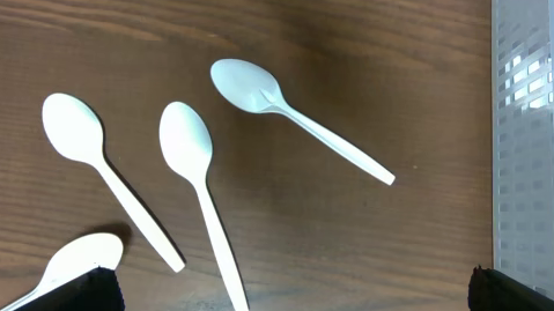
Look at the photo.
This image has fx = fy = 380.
In the actual world, pixel (x=458, y=219) is how far from pixel (x=51, y=298), in centimeters? Round it. Just the number.
=> 28
In the actual world, pixel (x=394, y=212) is how far from pixel (x=97, y=158), in centimeters? Round it. Just the number.
=> 23
In the actual world, pixel (x=405, y=246) is how far from pixel (x=374, y=43), in centimeters? Round it. Just the number.
=> 17
Is pixel (x=61, y=154) out past 67 cm from the camera?
=> No
Camera-wise, pixel (x=51, y=298) or pixel (x=97, y=158), which is closer?
=> pixel (x=51, y=298)
